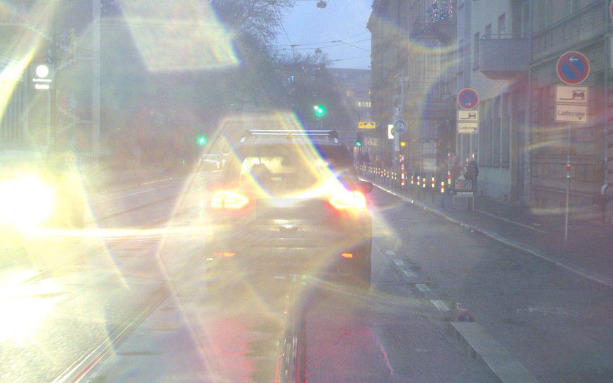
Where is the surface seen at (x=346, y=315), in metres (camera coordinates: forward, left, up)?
(14.26, -0.40, -1.23)

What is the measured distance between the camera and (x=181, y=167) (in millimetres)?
14758

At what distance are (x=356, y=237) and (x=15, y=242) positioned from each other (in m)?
7.19

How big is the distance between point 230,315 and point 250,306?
0.91 feet

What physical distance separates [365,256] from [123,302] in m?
2.55

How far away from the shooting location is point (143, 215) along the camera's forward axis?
14.6 meters

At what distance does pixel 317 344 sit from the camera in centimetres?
1468

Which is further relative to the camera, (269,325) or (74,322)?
(269,325)

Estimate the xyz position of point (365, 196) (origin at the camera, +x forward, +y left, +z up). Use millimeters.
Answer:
(14821, -616, -48)

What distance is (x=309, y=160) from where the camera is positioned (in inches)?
583

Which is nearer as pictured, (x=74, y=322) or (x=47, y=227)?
(x=74, y=322)

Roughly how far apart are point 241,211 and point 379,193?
3476mm

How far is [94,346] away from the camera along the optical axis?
37.4ft

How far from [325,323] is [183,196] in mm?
1964

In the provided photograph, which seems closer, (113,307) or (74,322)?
(74,322)

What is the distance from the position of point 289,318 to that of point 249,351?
54 cm

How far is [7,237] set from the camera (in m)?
20.3

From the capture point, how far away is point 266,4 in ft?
59.3

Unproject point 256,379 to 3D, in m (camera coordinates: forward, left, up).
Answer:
(14.51, 0.51, -1.90)

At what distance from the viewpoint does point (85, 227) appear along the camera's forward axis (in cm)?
2037

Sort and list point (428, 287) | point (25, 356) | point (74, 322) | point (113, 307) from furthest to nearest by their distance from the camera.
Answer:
point (428, 287), point (113, 307), point (74, 322), point (25, 356)

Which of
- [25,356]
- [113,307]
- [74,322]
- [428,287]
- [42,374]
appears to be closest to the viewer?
[42,374]

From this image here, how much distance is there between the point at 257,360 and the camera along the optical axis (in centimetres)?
1469
